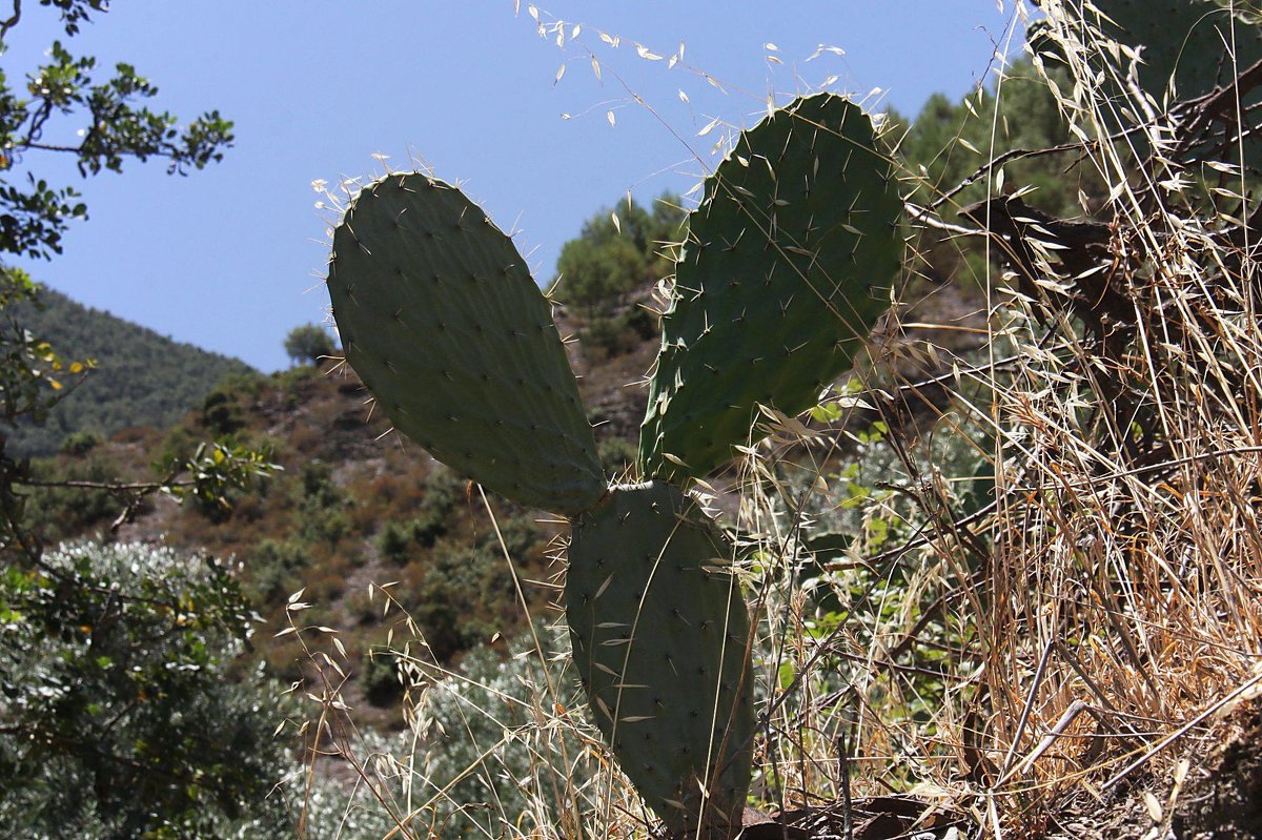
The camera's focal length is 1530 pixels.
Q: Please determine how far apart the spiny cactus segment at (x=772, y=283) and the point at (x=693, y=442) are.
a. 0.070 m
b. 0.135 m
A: b
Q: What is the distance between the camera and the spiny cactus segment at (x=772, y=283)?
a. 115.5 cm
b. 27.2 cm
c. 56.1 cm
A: a
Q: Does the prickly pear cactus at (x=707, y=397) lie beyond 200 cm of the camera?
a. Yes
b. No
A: b
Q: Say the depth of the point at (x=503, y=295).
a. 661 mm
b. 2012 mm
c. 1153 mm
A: c
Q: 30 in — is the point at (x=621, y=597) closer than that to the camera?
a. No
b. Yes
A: a
